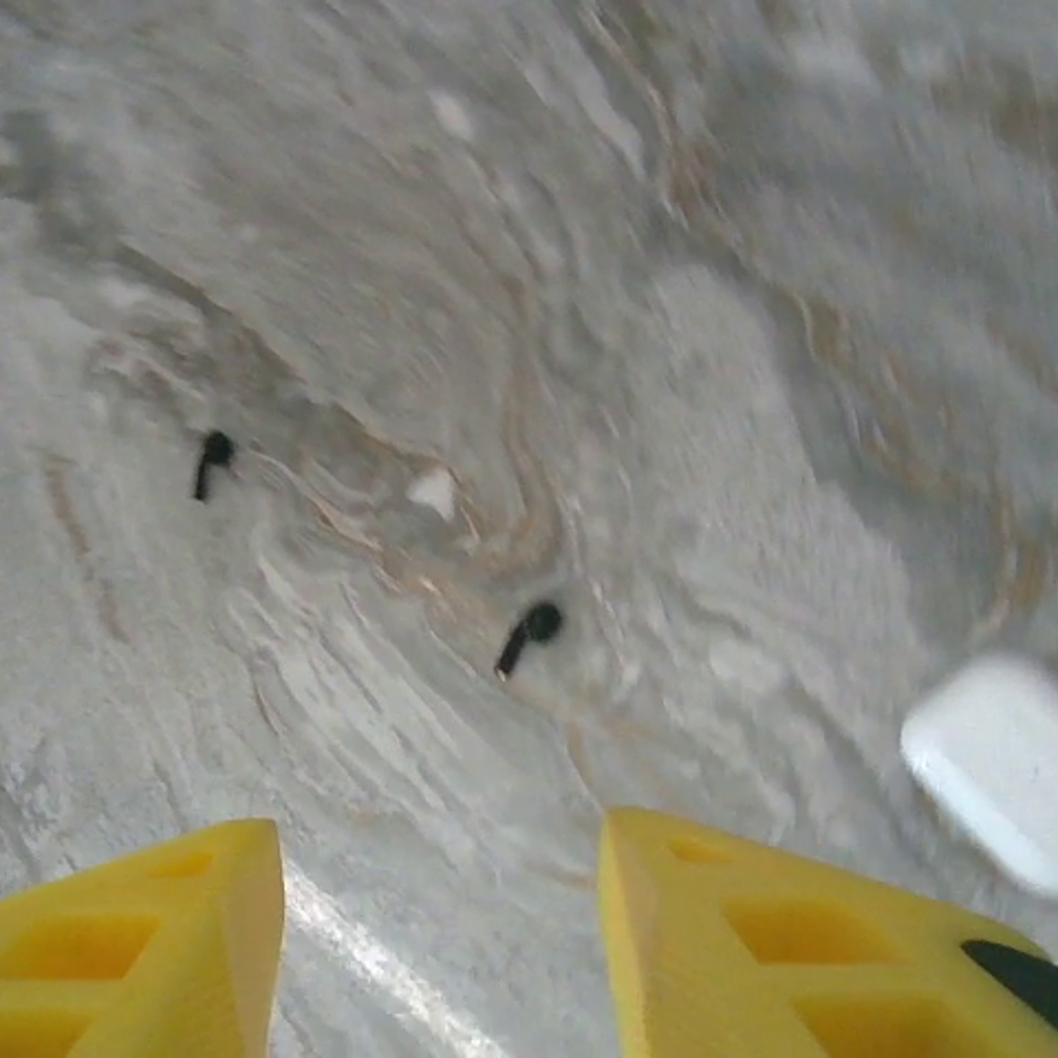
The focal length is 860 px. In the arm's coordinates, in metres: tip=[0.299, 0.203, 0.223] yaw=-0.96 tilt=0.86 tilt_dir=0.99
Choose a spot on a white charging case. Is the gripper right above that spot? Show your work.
White charging case: at (1023, 774)
Where the gripper would land: (697, 830)
Error right in the picture ~ 0.089 m
Error up in the picture ~ 0.014 m
Picture right, in the arm's axes = (cos(yaw), sin(yaw)) = (cos(-0.96), sin(-0.96)) = (0.574, -0.819)
Picture up, in the arm's axes = (-sin(yaw), cos(yaw)) = (0.819, 0.574)
Move = error right * picture right + error up * picture up = 0.089 * (0.574, -0.819) + 0.014 * (0.819, 0.574) = (0.063, -0.065) m
Goal = tip + move = (0.299, 0.203) + (0.063, -0.065) = (0.362, 0.138) m
Distance to move = sqrt(0.063**2 + (-0.065)**2) = 0.091 m
Lined up (within 0.02 m)? 0.091 >= 0.02, so no
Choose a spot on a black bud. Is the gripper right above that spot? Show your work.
Black bud: at (530, 633)
Where the gripper would land: (697, 830)
Error right in the picture ~ -0.051 m
Error up in the picture ~ 0.068 m
Picture right, in the arm's axes = (cos(yaw), sin(yaw)) = (cos(-0.96), sin(-0.96)) = (0.574, -0.819)
Picture up, in the arm's axes = (-sin(yaw), cos(yaw)) = (0.819, 0.574)
Move = error right * picture right + error up * picture up = -0.051 * (0.574, -0.819) + 0.068 * (0.819, 0.574) = (0.026, 0.081) m
Goal = tip + move = (0.299, 0.203) + (0.026, 0.081) = (0.325, 0.284) m
Distance to move = sqrt(0.026**2 + 0.081**2) = 0.085 m
Lined up (within 0.02 m)? 0.085 >= 0.02, so no
